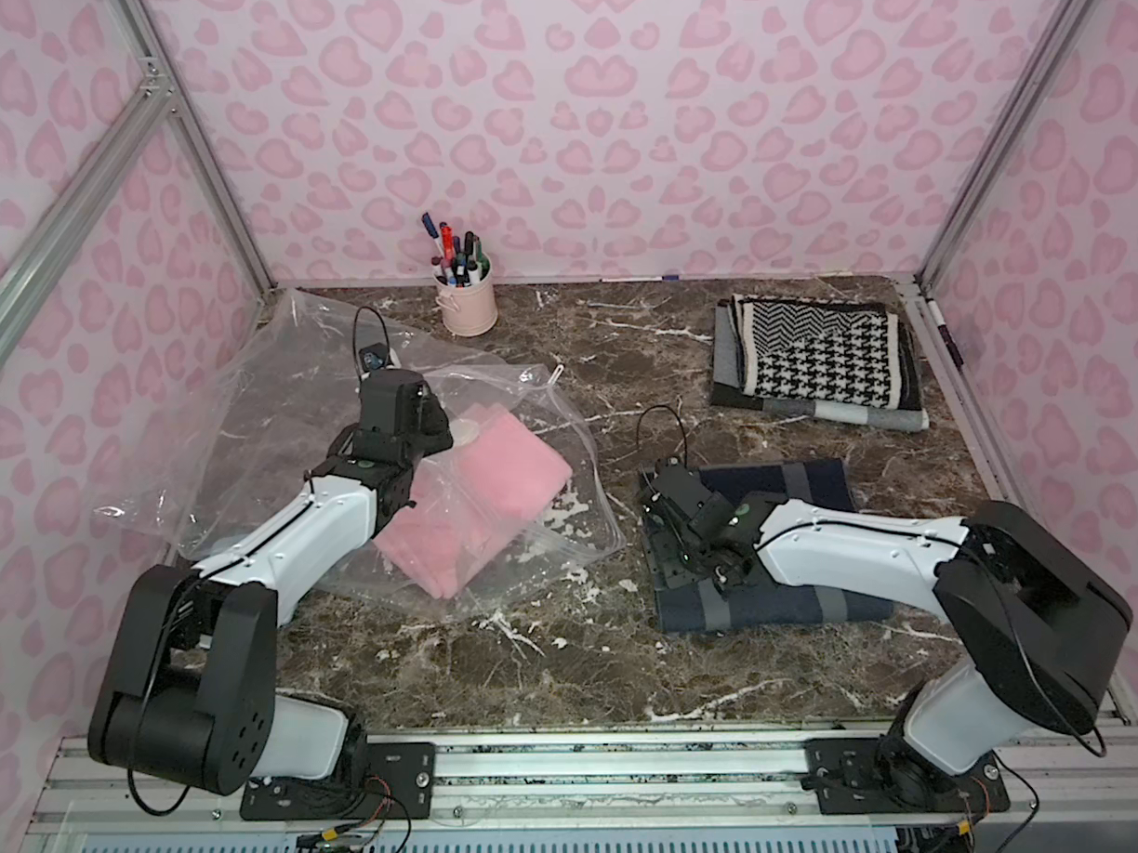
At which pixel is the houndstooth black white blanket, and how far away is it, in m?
(793, 347), 1.063 m
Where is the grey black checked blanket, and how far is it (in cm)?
(910, 414), 102.2 cm
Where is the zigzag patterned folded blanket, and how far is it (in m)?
(757, 320), 1.089 m
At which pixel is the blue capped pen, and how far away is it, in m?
(427, 222), 1.086 m
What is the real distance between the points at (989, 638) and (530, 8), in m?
0.852
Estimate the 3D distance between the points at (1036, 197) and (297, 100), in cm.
108.0
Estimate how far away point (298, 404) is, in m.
1.069
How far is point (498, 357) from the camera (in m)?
1.120
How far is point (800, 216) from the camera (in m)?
1.177
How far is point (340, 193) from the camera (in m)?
1.134
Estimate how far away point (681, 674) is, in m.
0.824
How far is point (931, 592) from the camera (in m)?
0.466
